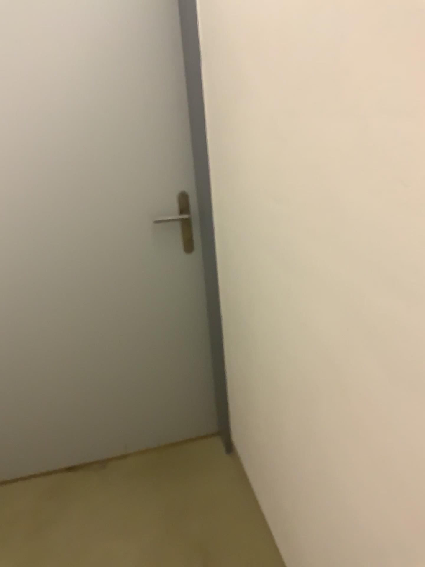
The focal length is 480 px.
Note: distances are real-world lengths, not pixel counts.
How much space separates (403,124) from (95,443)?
1.81 meters

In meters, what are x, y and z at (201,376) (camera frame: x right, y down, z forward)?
(-0.04, 0.42, 2.00)

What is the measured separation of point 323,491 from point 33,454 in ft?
4.42

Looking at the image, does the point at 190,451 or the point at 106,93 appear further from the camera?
the point at 190,451

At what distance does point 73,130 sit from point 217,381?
44.1 inches

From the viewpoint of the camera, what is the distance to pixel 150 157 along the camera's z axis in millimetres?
1645

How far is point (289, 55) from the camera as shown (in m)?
0.86

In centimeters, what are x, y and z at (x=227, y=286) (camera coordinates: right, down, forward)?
(5, 3, 156)

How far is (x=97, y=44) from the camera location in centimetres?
148

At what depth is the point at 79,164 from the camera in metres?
1.60

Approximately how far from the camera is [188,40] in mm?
1532

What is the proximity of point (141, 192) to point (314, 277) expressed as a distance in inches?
37.0

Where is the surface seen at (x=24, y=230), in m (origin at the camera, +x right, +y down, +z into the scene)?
(-0.64, -0.16, 1.63)

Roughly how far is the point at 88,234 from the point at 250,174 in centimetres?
73

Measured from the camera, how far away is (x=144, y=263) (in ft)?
5.81

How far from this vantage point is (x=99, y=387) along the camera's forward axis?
75.2 inches

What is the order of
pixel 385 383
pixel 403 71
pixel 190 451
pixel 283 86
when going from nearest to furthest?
pixel 403 71, pixel 385 383, pixel 283 86, pixel 190 451

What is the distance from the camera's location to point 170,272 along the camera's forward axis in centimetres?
181

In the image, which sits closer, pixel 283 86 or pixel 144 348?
pixel 283 86

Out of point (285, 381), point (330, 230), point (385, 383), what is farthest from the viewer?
point (285, 381)

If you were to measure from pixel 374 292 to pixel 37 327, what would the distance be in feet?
4.57

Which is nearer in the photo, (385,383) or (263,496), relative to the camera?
(385,383)

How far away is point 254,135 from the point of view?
1110mm
